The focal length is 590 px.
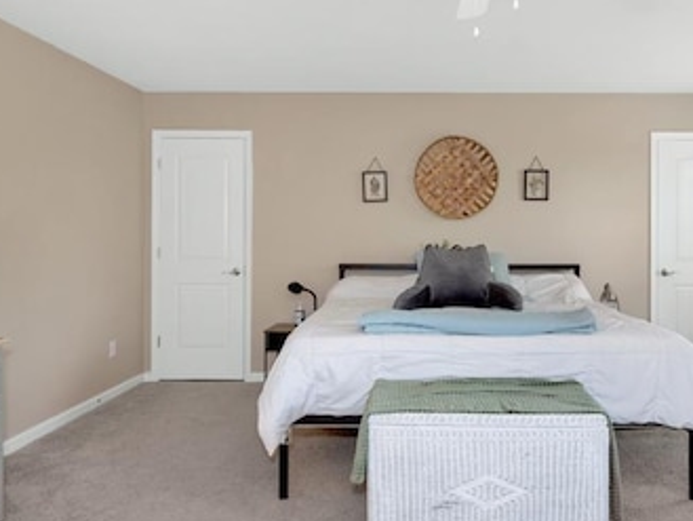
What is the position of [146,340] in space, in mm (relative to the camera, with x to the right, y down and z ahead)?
(-1627, 656, 5246)

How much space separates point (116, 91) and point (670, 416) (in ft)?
14.5

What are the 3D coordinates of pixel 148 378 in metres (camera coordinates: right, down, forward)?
(-1.60, 0.97, 5.22)

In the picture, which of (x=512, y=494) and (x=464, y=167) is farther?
(x=464, y=167)

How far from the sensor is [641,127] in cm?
462

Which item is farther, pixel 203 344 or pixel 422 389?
pixel 203 344

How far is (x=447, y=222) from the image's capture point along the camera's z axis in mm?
4853

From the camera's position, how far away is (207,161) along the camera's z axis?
16.8 ft

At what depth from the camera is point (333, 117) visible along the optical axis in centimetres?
496

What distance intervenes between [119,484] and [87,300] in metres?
1.67

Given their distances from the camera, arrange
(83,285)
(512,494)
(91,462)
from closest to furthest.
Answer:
(512,494) < (91,462) < (83,285)

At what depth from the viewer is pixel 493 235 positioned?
4.80m

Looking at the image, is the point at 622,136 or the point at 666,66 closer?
the point at 666,66

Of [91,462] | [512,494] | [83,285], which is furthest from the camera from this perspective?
[83,285]

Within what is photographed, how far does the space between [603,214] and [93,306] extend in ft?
13.1

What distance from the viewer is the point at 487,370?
8.96 ft

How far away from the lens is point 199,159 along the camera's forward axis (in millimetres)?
5119

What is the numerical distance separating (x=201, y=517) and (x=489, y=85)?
3582mm

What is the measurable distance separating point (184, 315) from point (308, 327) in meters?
2.31

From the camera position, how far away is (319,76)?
178 inches

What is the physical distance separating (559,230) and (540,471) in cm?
300

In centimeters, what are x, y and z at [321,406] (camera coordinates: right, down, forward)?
(-10, 67, 283)

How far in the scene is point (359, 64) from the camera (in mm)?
4158
